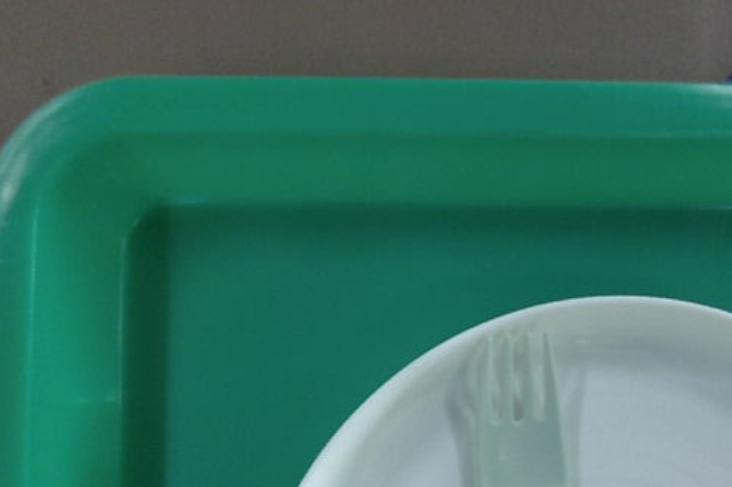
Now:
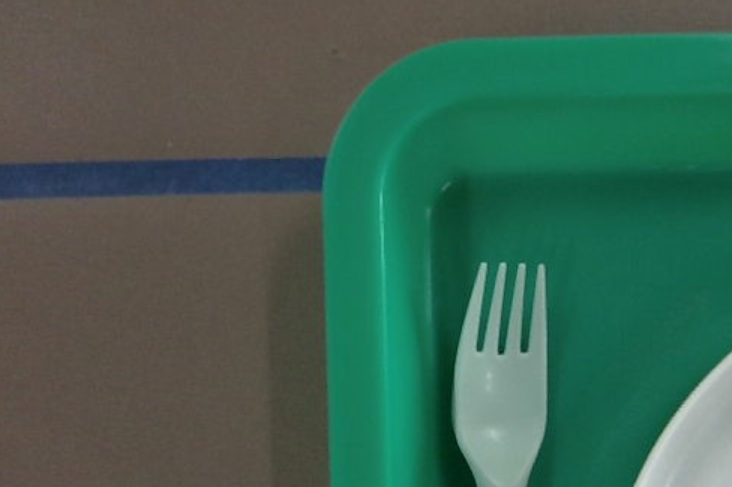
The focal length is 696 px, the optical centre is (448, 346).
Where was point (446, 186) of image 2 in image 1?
[142, 215]
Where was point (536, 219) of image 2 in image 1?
[235, 249]
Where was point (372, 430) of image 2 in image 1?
[16, 456]
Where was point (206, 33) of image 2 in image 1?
out of view
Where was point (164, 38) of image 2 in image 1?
out of view
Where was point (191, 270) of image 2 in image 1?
out of view
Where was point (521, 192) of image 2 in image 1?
[220, 222]
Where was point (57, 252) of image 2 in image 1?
out of view
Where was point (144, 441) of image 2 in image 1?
out of view
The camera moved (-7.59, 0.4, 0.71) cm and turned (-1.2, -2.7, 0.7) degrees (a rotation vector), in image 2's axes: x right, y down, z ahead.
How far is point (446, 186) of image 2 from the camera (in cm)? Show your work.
Same point in image 1: (142, 215)
Lens distortion: small
With the camera's turn undone = (142, 215) rotated by (1.2, 2.7, -0.7) degrees = (178, 206)
Disparity in x = 178 − 446 = -268 px
Pixels from centre = 178 − 448 = -270 px
Depth = (focal length × move right − pixels from centre × move ahead) / disparity = (696 × (-7.59) − (-270) × 0.71) / (-268) = (-5282.64 − (-191.7)) / (-268) = -5090.94 / (-268) = 19.0 cm
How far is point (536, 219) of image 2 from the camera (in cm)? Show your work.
Same point in image 1: (235, 249)
Lens distortion: small
With the camera's turn undone = (235, 249) rotated by (1.2, 2.7, -0.7) degrees = (269, 238)
Disparity in x = 269 − 536 = -267 px
Pixels from centre = 269 − 448 = -179 px
Depth = (focal length × move right − pixels from centre × move ahead) / disparity = (696 × (-7.59) − (-179) × 0.71) / (-267) = (-5282.64 − (-127.09)) / (-267) = -5155.55 / (-267) = 19.3 cm
